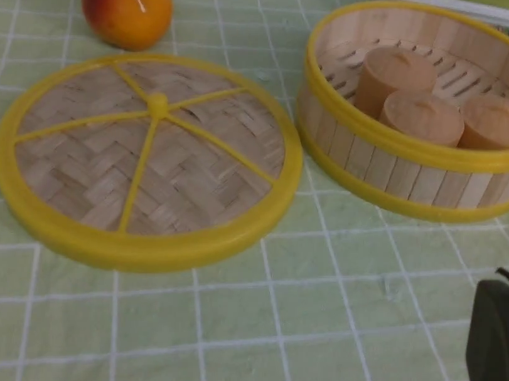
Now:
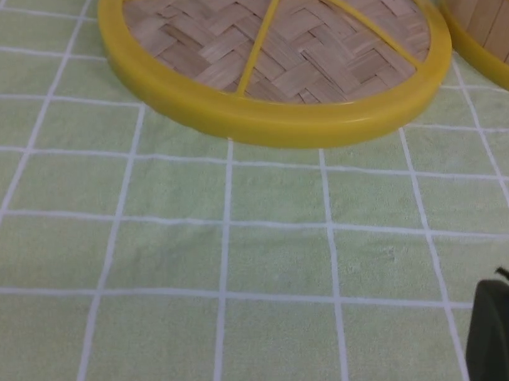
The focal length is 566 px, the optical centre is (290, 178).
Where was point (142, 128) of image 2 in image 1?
[38, 269]
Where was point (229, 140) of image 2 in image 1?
[114, 271]
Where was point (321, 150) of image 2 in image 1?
[194, 270]
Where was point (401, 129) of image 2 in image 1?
[262, 240]
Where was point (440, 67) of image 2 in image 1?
[292, 180]
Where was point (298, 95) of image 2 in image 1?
[171, 226]
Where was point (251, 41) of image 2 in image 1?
[130, 180]
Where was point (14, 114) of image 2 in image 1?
out of view
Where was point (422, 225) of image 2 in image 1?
[276, 333]
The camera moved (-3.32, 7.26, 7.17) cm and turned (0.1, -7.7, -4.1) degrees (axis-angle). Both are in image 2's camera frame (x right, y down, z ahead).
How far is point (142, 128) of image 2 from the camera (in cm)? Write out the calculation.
Same point in image 1: (38, 269)
Lens distortion: small
Corrected for the turn = (38, 269) rotated by (-0.1, 7.7, 4.1) degrees = (119, 251)
Disparity in y = 251 - 128 = 123 px
Pixels from centre = 251 - 178 = 73 px
Depth = (focal length * move down - pixels from centre * move ahead) / disparity = (566 * 7.26 - 73 * 7.17) / 123 = (4109.16 - 523.41) / 123 = 3585.75 / 123 = 29.2 cm
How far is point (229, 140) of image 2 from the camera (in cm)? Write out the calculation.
Same point in image 1: (114, 271)
Lens distortion: small
Corrected for the turn = (114, 271) rotated by (-0.1, 7.7, 4.1) degrees = (188, 259)
Disparity in y = 259 - 140 = 119 px
Pixels from centre = 259 - 178 = 81 px
Depth = (focal length * move down - pixels from centre * move ahead) / disparity = (566 * 7.26 - 81 * 7.17) / 119 = (4109.16 - 580.77) / 119 = 3528.39 / 119 = 29.7 cm
